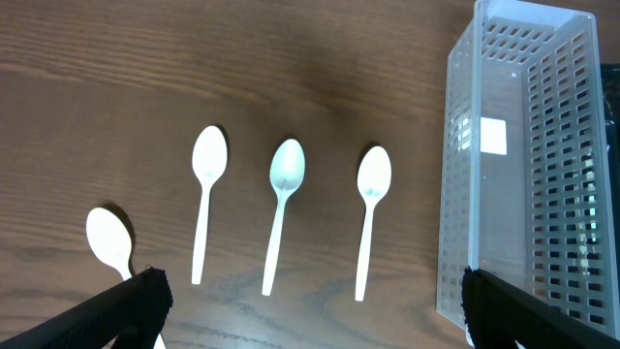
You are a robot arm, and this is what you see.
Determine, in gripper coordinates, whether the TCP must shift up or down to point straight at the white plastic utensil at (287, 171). Down
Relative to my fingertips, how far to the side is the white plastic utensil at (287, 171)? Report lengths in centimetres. Left by 2.7 centimetres
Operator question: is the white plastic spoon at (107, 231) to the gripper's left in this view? Yes
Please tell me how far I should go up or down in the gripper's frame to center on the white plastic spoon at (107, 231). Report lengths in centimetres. Down by 12.1 centimetres
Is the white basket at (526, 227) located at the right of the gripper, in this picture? Yes
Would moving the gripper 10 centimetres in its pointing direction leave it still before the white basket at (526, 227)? Yes
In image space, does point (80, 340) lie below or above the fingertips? Below
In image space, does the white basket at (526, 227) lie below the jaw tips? No
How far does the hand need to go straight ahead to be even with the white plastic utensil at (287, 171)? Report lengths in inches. 9.5 inches
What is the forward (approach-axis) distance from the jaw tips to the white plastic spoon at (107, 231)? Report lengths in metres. 0.191 metres
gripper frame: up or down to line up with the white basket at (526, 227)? Down
